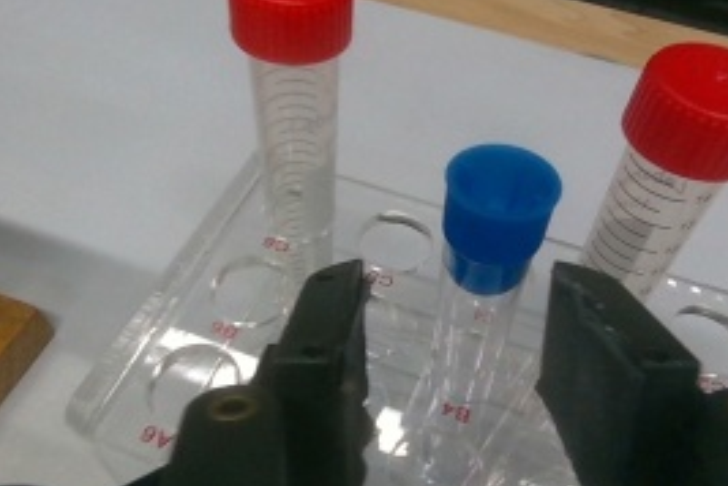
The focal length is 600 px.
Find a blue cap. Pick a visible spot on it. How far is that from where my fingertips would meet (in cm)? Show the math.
Where the fingertips would meet: at (443, 312), depth ~ 11.2 cm
Blue cap: at (505, 187), depth ~ 8.4 cm
Forward = object depth - fingertip depth = 8.4 - 11.2 = -2.8 cm
Right of the fingertips ~ 0.7 cm
Down from the fingertips ~ -1.9 cm
Straight-line distance = sqrt(forward**2 + right**2 + down**2) = sqrt((-2.8)**2 + 0.7**2 + (-1.9)**2) = 3.5 cm
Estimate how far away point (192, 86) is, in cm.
27.7
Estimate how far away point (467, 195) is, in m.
0.083
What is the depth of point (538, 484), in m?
0.106
